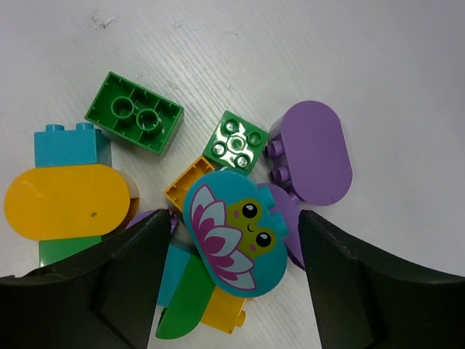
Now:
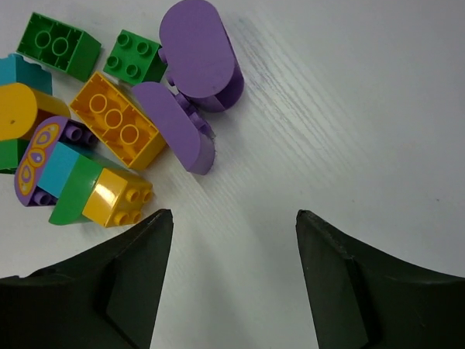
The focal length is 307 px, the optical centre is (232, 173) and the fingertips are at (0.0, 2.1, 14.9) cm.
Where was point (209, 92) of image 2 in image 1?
[327, 201]
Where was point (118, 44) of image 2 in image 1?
[225, 128]
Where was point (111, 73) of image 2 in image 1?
[216, 159]
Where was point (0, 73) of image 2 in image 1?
[70, 148]
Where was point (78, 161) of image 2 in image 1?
[190, 263]
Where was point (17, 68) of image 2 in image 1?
[96, 145]
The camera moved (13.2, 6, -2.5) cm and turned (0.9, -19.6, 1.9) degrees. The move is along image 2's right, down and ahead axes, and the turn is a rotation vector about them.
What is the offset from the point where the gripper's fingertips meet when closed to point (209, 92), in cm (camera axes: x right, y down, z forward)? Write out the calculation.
Same point in image 1: (327, 201)
Lens distortion: small
Corrected for the turn = (327, 201) rotated by (-0.9, 19.6, -1.9) degrees = (463, 206)
Parallax in x = 463 - 209 = 254 px
Pixels from centre = 463 - 232 = 231 px
Depth = (focal length * move right - pixels from centre * move ahead) / parallax = (307 * 13.2 - 231 * (-2.5)) / 254 = (4052.4 - (-577.5)) / 254 = 4629.9 / 254 = 18.2 cm
Right of the camera = (x - centre x) * depth / focal length = (209 - 232) * 18.2 / 307 = -1.4 cm
Down from the camera = (y - centre y) * depth / focal length = (92 - 173) * 18.2 / 307 = -4.8 cm
From the fingertips = (right, down, depth) - fingertips = (-1.4, -4.8, 18.2) - (0.0, 2.1, 14.9) = (-1.4, -6.9, 3.3) cm
Between the fingers? no
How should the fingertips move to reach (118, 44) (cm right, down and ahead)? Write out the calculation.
Same point in image 1: (225, 128)
Lens distortion: small
Corrected for the turn = (225, 128) rotated by (-0.9, 19.6, -1.9) degrees = (332, 129)
Parallax in x = 332 - 118 = 214 px
Pixels from centre = 332 - 232 = 100 px
Depth = (focal length * move right - pixels from centre * move ahead) / parallax = (307 * 13.2 - 100 * (-2.5)) / 214 = (4052.4 - (-250)) / 214 = 4302.4 / 214 = 20.1 cm
Right of the camera = (x - centre x) * depth / focal length = (118 - 232) * 20.1 / 307 = -7.5 cm
Down from the camera = (y - centre y) * depth / focal length = (44 - 173) * 20.1 / 307 = -8.4 cm
From the fingertips = (right, down, depth) - fingertips = (-7.5, -8.4, 20.1) - (0.0, 2.1, 14.9) = (-7.5, -10.5, 5.2) cm
Between the fingers? no
